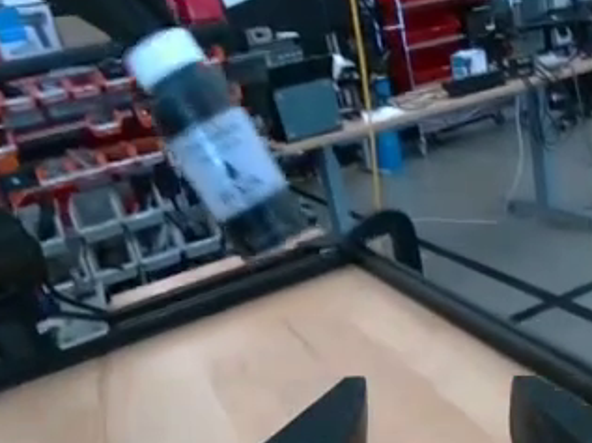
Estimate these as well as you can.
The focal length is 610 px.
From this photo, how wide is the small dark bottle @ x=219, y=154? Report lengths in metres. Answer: 0.035 m
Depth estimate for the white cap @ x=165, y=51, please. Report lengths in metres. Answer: 0.234 m
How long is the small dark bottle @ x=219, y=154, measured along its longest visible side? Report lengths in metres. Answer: 0.094 m
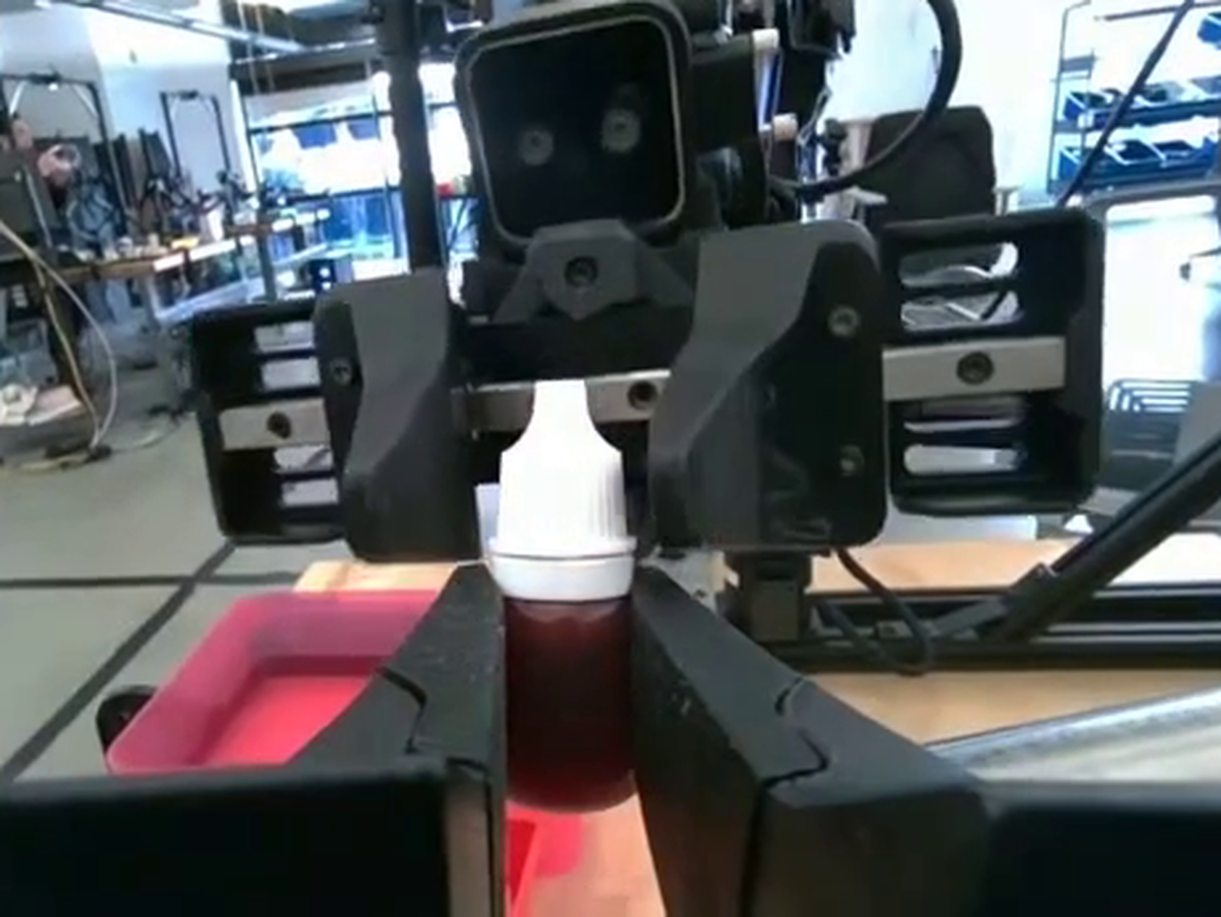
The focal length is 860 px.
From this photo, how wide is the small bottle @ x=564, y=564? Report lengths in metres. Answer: 0.014 m
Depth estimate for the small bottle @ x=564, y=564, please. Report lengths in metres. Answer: 0.094 m
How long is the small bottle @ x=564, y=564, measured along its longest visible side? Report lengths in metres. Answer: 0.049 m
